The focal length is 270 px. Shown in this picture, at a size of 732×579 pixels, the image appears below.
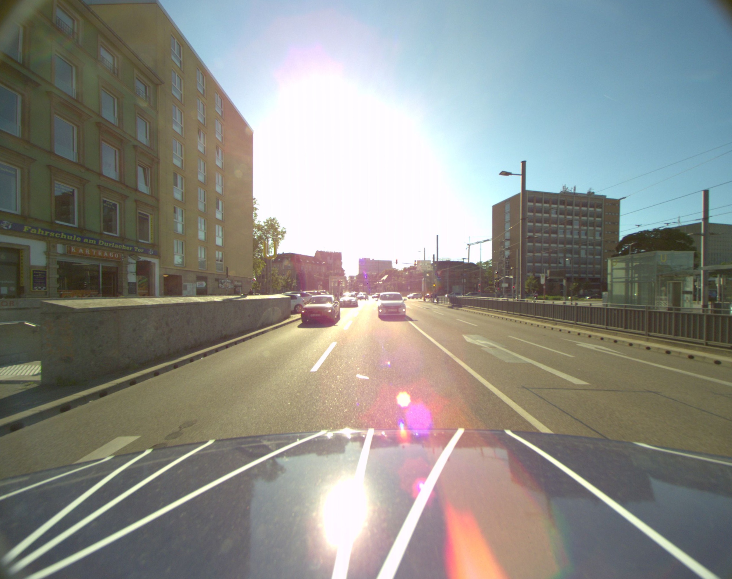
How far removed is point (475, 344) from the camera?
9.30m

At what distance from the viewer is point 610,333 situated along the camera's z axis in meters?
9.65

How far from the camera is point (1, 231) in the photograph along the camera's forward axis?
11.7 meters

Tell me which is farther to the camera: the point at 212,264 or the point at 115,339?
the point at 212,264

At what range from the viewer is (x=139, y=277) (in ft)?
58.8

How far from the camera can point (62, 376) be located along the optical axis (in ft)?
14.1

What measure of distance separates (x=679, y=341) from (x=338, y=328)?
1124 cm

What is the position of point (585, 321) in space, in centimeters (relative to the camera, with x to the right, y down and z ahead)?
(876, 127, 1038)

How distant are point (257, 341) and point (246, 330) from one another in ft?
3.60

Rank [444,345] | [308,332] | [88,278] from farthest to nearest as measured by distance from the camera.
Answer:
1. [88,278]
2. [308,332]
3. [444,345]

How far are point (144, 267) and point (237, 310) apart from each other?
13230mm

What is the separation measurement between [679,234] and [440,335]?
104529 millimetres

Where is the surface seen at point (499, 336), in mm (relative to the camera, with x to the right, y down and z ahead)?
(5208, 1862, 10216)

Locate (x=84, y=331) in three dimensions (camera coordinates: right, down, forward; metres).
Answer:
(-4.69, 0.70, 4.52)

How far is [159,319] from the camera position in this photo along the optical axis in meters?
6.12

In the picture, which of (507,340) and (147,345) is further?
(507,340)

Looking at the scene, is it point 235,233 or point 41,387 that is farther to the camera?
point 235,233

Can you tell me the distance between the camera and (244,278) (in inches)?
1317

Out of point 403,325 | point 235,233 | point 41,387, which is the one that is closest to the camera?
point 41,387

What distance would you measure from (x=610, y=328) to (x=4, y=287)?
24919 millimetres

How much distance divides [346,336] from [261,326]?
4028 mm

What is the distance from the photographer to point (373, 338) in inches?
376

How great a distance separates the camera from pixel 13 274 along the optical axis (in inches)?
490
